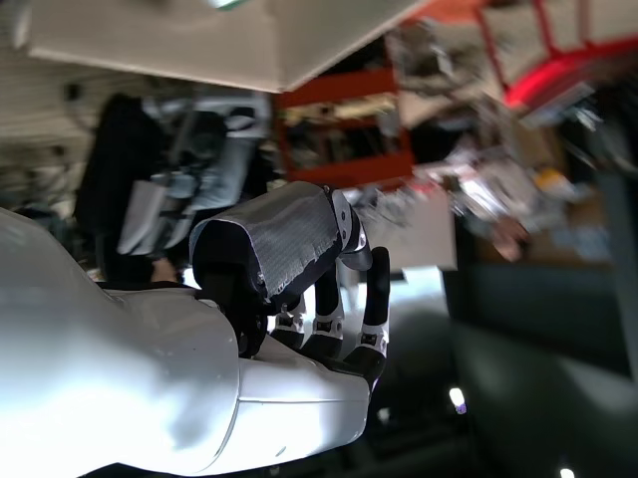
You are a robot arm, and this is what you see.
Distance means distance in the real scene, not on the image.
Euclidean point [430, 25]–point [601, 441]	10.6 ft
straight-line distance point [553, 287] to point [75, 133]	13.1 ft
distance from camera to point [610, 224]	10.2 ft
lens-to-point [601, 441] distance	9.7 ft
